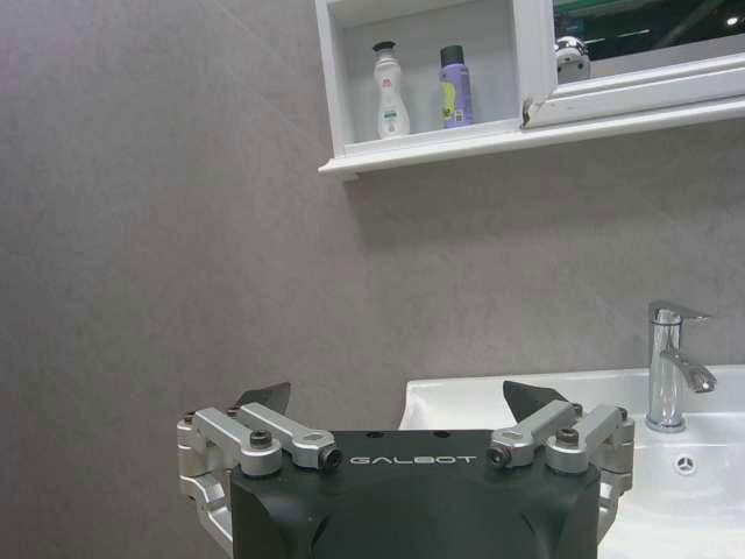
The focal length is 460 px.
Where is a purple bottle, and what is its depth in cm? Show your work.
Location: (454, 75)
Opposite edges: (451, 45), (458, 125)
Apparent span = √((458 − 451)² + (125 − 45)²) = 80 px
Physical span ≈ 11.9 cm
Distance = focal length × physical span / apparent span = 460 × 11.9 / 80 = 68.4 cm
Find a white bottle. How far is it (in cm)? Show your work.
Location: (394, 125)
Opposite edges: (387, 42), (394, 137)
Apparent span = √((394 − 387)² + (137 − 42)²) = 95 px
Physical span ≈ 14.5 cm
Distance = focal length × physical span / apparent span = 460 × 14.5 / 95 = 70.2 cm
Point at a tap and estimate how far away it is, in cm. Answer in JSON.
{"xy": [671, 367], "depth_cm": 65.0}
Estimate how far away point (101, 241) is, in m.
0.919
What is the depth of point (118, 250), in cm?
91.5
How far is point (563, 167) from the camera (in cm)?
71.8
